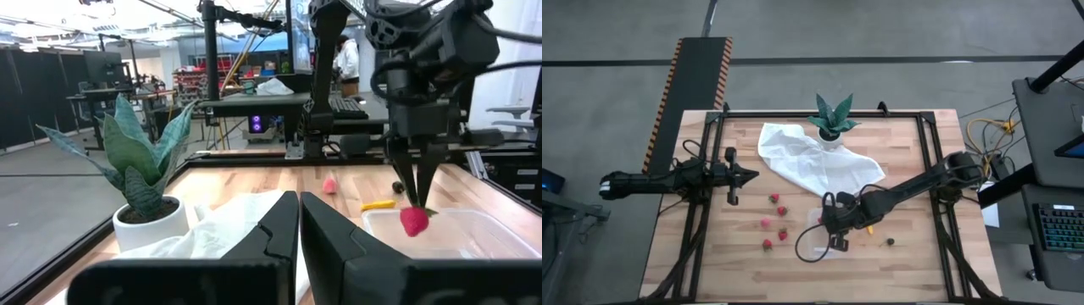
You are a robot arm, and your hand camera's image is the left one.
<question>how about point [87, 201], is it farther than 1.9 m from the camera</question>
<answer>yep</answer>
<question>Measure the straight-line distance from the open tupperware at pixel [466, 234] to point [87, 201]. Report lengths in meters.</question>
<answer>2.98 m</answer>
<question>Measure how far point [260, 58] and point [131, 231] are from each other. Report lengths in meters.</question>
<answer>4.32 m</answer>
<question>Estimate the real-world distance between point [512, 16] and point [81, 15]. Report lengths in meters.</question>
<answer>5.92 m</answer>
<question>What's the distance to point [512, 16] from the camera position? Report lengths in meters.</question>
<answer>3.01 m</answer>
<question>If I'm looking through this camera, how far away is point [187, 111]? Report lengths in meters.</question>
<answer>0.41 m</answer>
